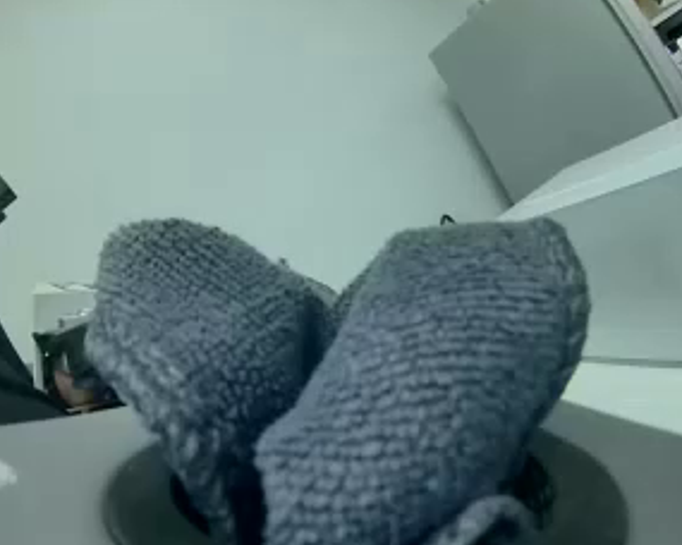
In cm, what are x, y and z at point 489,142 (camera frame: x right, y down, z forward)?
(43.1, -37.0, 94.3)

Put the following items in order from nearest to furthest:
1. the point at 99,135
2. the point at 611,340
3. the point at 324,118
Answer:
the point at 611,340, the point at 99,135, the point at 324,118

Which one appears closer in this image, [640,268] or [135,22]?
[640,268]

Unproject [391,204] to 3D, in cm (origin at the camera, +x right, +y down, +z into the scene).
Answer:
(13.8, -18.7, 97.7)

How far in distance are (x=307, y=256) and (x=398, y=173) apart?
36.6 cm

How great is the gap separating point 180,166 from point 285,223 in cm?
29.1

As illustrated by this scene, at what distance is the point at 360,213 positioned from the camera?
0.945m

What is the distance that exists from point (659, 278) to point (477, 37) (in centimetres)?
81.5

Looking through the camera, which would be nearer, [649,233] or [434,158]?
[649,233]

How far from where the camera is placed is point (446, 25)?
3.839 ft

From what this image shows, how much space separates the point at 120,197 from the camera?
766mm

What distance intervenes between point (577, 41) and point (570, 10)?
3.06 inches

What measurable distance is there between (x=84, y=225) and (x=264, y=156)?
0.456 m

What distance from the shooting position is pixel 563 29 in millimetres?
632

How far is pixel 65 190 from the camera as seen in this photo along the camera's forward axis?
0.724 m

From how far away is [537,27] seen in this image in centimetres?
67.4

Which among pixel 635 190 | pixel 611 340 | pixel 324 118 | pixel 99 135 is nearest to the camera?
pixel 635 190

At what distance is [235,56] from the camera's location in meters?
0.887

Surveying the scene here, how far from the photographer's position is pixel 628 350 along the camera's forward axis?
404mm

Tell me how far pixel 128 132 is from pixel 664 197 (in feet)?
3.347

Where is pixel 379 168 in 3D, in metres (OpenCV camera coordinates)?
(0.106, -0.292, 0.982)

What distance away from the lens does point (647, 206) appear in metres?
0.292

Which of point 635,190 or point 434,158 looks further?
point 434,158
